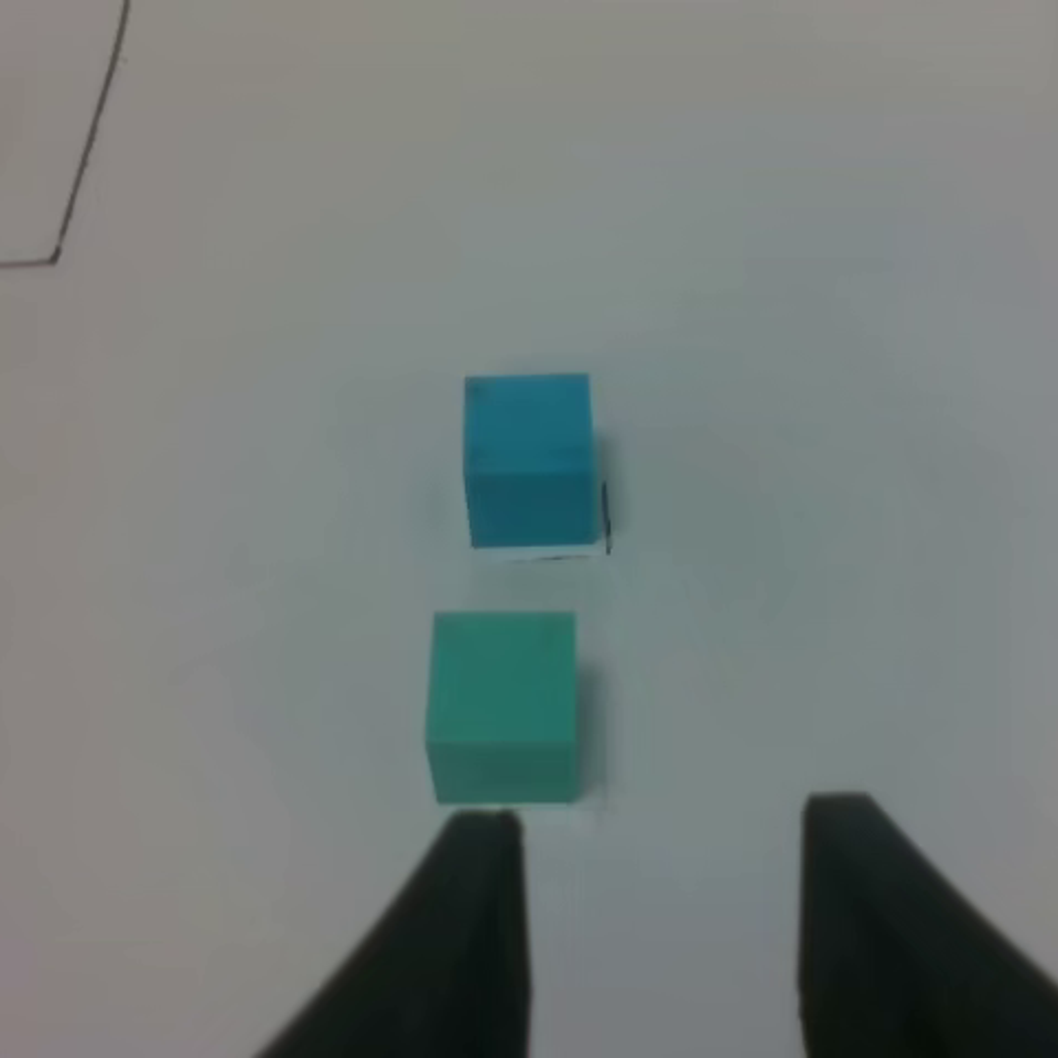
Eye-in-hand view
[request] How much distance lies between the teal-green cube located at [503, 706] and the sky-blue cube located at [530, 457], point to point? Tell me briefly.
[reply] 3.4in or so.
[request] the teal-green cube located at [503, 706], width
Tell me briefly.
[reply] 1.6in wide.
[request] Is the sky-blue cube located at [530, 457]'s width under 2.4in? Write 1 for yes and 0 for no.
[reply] 1
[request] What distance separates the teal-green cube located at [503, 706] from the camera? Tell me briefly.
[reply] Roughly 14.2in from the viewpoint.
